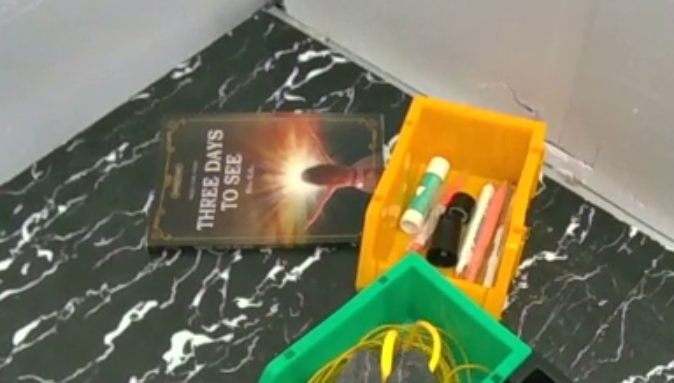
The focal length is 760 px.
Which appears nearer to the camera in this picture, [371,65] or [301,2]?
[371,65]

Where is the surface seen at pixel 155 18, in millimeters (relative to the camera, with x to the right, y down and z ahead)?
(-185, -176, 840)

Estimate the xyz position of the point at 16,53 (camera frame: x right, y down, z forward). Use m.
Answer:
(-0.287, -0.122, 0.744)

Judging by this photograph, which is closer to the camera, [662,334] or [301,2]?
[662,334]

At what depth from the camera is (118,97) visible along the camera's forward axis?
32.01 inches

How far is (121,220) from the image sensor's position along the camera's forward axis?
2.332 feet

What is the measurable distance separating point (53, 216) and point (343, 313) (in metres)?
0.318

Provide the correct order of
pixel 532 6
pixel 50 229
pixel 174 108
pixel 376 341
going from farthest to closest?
pixel 174 108 > pixel 50 229 > pixel 532 6 > pixel 376 341

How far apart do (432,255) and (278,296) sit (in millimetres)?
136

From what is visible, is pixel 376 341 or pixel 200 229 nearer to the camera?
pixel 376 341

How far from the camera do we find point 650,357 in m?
0.588

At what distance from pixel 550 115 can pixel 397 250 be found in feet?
0.661

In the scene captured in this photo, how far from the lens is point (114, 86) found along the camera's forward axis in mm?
815

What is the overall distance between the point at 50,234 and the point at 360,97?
0.323 metres

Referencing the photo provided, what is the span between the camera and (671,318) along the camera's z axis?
0.609 metres

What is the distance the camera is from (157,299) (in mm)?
654

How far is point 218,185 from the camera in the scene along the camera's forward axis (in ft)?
2.357

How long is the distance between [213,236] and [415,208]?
179 mm

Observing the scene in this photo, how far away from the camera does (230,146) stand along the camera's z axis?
744mm

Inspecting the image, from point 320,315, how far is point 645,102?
0.326 meters

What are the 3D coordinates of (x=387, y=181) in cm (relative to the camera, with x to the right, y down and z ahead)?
(4.2, -0.7, 62.3)

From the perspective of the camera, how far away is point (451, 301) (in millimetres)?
546

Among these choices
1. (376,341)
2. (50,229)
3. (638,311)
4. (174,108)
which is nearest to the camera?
(376,341)
